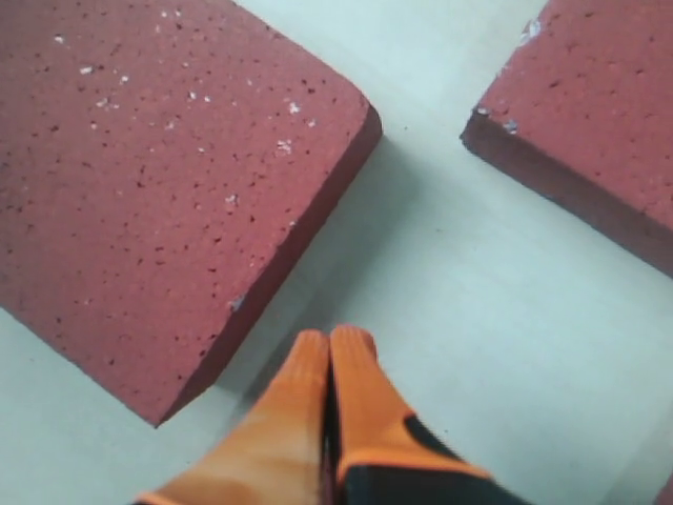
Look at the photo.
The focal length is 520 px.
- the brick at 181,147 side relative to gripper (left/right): left
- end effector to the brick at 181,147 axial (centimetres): 6
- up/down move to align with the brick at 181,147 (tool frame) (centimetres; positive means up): 4
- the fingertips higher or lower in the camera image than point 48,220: lower
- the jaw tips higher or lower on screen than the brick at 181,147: lower
